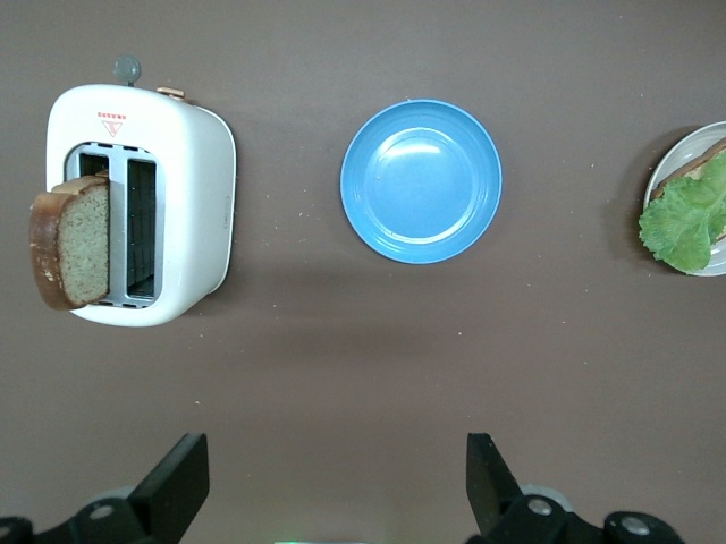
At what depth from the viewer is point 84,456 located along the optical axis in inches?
24.73

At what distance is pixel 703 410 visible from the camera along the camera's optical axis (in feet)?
2.15

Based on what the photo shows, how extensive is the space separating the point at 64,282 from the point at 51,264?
1.9 cm

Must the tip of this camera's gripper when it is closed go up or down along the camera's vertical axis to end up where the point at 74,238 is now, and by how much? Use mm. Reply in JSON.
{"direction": "up", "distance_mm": 93}

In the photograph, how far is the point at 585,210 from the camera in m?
0.58

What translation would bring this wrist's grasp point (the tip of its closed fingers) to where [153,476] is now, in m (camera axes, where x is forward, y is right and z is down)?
(-0.044, -0.049, -0.007)

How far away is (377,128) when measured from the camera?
0.53m

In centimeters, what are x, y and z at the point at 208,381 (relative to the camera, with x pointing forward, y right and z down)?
(61.0, -22.1, 14.6)

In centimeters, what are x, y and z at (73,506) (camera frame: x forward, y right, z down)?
(64.6, -43.5, 34.0)

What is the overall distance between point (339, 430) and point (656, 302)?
485 mm

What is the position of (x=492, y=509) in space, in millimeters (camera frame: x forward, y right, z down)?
(117, 34, 62)

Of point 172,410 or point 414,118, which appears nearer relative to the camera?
point 414,118

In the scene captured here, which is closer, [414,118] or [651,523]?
[651,523]

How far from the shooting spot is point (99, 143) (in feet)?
1.26

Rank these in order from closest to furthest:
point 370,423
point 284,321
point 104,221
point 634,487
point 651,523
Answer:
point 651,523 < point 104,221 < point 284,321 < point 370,423 < point 634,487

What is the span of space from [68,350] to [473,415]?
0.57 metres

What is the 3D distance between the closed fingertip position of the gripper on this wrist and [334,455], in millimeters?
522

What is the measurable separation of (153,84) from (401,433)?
1.850ft

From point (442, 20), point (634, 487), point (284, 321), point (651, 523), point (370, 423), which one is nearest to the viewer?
point (651, 523)

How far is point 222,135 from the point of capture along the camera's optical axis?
49.2cm

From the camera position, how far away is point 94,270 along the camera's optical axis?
38.7cm

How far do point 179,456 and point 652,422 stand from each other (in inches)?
28.98

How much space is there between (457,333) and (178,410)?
408mm

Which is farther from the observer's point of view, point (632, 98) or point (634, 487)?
point (634, 487)

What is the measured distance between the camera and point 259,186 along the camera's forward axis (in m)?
0.55

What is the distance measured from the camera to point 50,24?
501mm

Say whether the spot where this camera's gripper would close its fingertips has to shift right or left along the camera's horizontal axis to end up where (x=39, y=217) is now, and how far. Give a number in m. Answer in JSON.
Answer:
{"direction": "left", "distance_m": 0.233}
